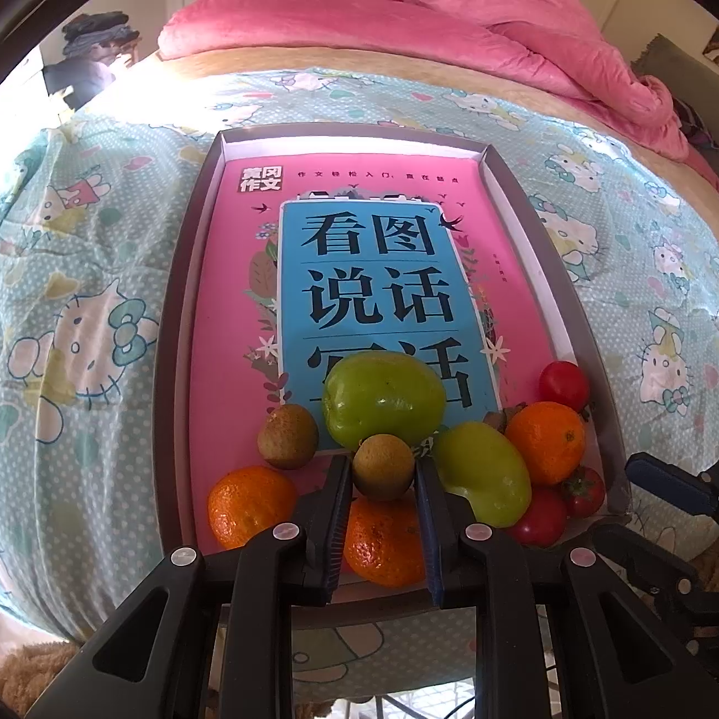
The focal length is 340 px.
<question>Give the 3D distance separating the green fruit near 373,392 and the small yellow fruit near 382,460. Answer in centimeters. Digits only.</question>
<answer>2.6</answer>
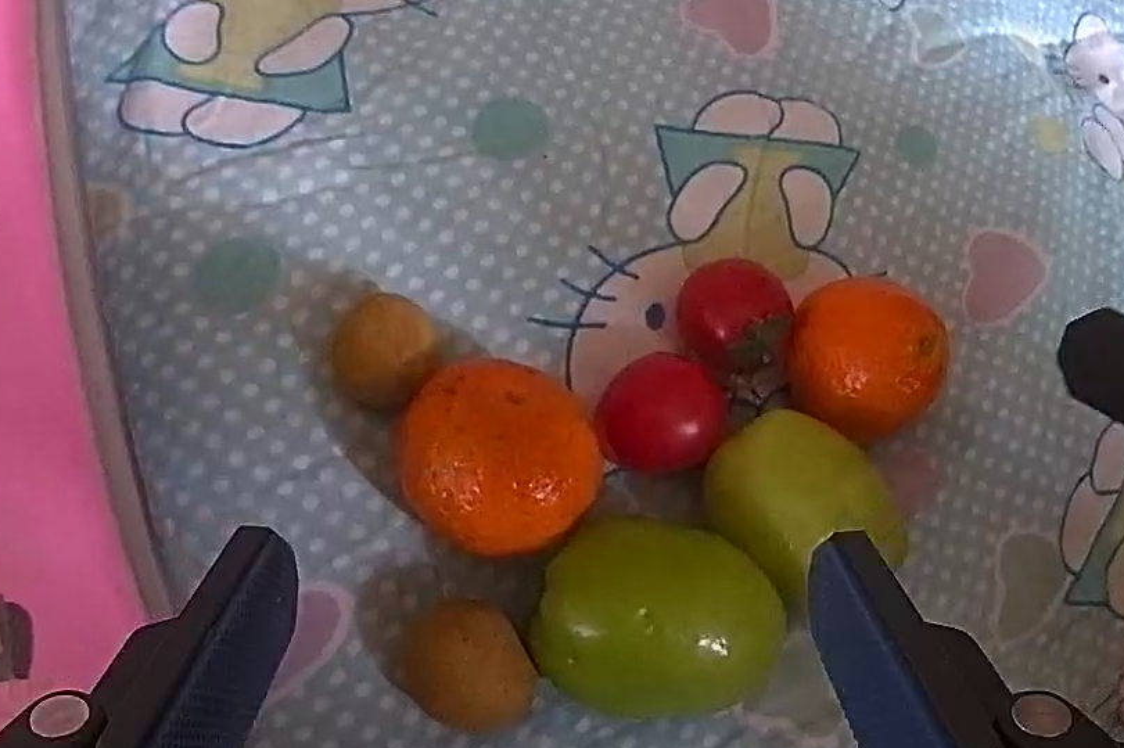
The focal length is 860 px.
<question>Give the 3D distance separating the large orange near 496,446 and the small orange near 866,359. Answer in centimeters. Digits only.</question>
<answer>9.1</answer>
